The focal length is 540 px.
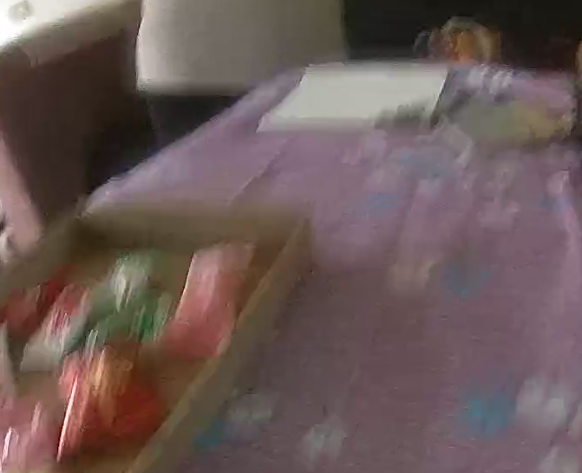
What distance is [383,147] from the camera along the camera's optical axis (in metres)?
0.489

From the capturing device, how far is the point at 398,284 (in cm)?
30.7

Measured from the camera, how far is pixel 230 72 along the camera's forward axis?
3.108ft

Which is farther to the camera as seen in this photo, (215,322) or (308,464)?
(215,322)

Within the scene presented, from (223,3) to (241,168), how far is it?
0.556 metres

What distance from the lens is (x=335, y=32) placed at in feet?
3.446

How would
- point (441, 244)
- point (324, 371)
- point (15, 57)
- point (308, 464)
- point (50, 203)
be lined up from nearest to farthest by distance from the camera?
point (308, 464) → point (324, 371) → point (441, 244) → point (15, 57) → point (50, 203)

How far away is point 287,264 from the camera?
0.955 ft

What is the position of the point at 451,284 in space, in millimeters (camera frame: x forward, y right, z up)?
(300, 93, -24)

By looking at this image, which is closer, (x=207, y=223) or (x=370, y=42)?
(x=207, y=223)

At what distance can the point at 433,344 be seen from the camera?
26.2 cm

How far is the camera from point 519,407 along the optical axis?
0.720ft

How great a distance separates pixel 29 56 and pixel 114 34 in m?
0.296

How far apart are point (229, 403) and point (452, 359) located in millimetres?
113

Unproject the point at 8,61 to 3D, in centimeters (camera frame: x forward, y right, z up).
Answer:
(121.2, -69.0, 50.3)

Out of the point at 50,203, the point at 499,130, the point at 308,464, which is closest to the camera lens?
the point at 308,464

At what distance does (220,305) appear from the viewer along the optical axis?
0.956 feet

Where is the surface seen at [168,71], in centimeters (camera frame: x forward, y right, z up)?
(95.1, -21.0, 31.7)

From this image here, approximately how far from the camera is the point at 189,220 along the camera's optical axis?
1.199 ft

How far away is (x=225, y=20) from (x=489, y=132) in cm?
60.5

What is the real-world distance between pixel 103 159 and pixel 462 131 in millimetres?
1196

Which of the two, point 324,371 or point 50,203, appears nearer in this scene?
point 324,371

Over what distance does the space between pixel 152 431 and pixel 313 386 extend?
8.1 cm
